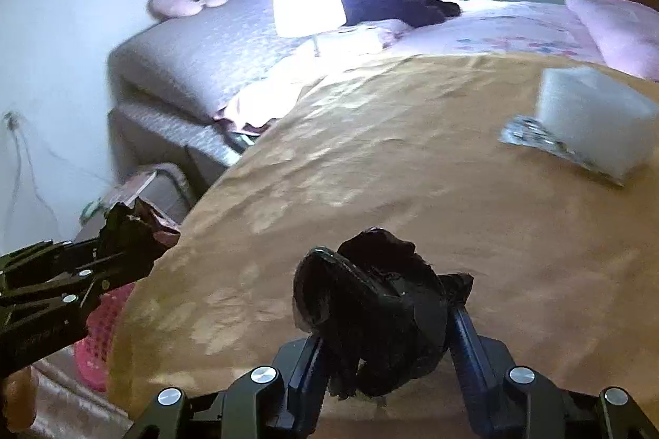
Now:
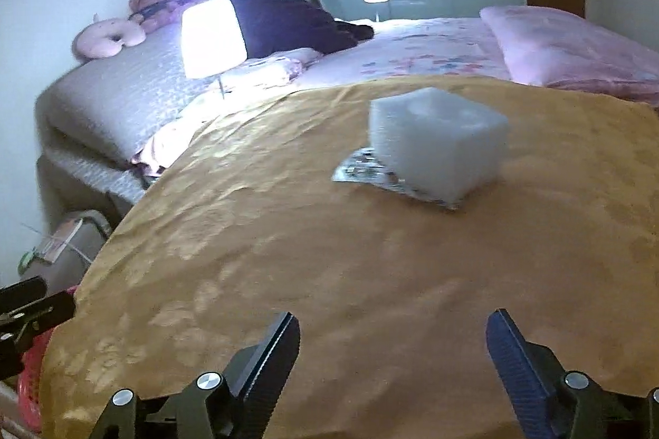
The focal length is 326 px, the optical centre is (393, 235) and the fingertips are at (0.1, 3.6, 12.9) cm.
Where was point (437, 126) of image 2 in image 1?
[612, 103]
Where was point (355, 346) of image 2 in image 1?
[559, 305]
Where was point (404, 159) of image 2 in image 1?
[579, 129]
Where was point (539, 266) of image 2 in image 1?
out of view
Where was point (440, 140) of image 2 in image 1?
[616, 117]
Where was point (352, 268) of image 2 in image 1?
[538, 229]
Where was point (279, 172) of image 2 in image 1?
[429, 128]
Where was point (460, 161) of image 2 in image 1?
[632, 139]
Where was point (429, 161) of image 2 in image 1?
[604, 135]
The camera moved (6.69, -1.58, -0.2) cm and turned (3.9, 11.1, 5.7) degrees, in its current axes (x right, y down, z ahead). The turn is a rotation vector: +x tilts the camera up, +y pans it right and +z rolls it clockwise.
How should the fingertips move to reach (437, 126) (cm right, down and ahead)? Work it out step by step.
Same point in image 1: (612, 103)
Lens distortion: too large to triangulate
Depth ≈ 18.1 cm
Right of the camera ≈ 2.5 cm
Down from the camera ≈ -6.4 cm
From the fingertips = (right, down, depth) - fingertips = (2.5, -6.4, 18.1) - (0.1, 3.6, 12.9) = (2.4, -10.0, 5.2) cm
Would closing now pinch that exact spot? no
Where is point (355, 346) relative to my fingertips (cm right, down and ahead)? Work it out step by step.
Same point in image 1: (559, 305)
Lens distortion: too large to triangulate
Depth ≈ 14.1 cm
Right of the camera ≈ -1.7 cm
Down from the camera ≈ 5.0 cm
From the fingertips = (right, down, depth) - fingertips = (-1.7, 5.0, 14.1) - (0.1, 3.6, 12.9) = (-1.8, 1.4, 1.2) cm
Would closing now pinch that exact spot? maybe
